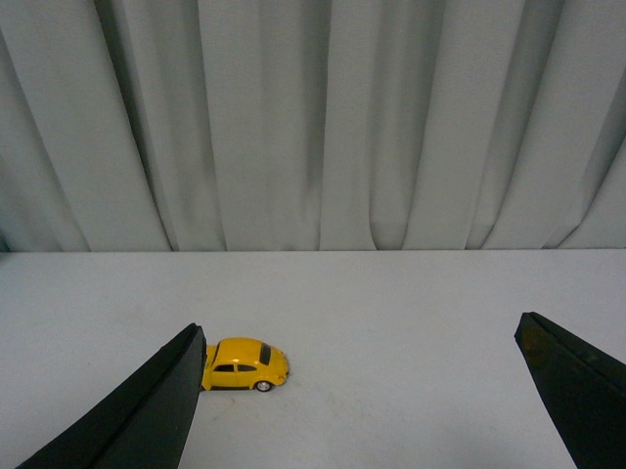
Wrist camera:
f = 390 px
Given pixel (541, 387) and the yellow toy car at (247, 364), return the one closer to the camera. pixel (541, 387)
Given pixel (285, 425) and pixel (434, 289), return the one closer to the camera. pixel (285, 425)
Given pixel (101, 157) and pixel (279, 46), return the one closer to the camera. pixel (279, 46)
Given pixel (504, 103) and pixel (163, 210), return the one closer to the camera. pixel (504, 103)
